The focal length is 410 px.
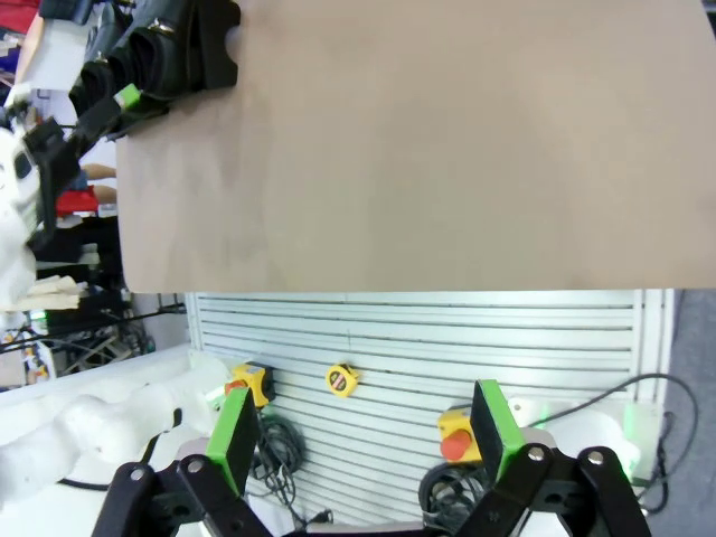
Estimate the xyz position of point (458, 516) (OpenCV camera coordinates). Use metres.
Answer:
(0.176, 0.420, 0.611)

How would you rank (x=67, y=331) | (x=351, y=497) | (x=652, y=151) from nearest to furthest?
(x=652, y=151) → (x=351, y=497) → (x=67, y=331)

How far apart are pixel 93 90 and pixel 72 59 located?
2807 millimetres

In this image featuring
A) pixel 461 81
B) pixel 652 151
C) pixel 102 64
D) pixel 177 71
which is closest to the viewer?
pixel 652 151

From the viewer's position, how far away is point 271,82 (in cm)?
57.7

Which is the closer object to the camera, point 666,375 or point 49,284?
point 666,375

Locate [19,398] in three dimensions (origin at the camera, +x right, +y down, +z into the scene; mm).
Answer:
(-1458, 530, 1257)

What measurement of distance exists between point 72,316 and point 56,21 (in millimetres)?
2169

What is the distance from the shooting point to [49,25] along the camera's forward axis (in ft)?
6.308

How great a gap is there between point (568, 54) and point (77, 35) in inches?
132.37

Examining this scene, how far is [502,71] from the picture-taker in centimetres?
39.4

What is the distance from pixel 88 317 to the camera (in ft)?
7.975

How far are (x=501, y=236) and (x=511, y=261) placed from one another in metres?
0.029

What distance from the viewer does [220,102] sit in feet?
2.120

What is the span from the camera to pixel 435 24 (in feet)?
1.394

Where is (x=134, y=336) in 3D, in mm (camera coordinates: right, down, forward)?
(-1788, 484, 2910)

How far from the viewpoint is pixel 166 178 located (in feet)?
2.512

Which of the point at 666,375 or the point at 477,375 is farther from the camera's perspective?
the point at 477,375

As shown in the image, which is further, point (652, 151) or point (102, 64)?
point (102, 64)

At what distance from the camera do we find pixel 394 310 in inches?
26.57

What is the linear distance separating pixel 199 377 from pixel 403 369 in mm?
493

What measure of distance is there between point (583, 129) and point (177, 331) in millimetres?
2666

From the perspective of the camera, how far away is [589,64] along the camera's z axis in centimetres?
33.9
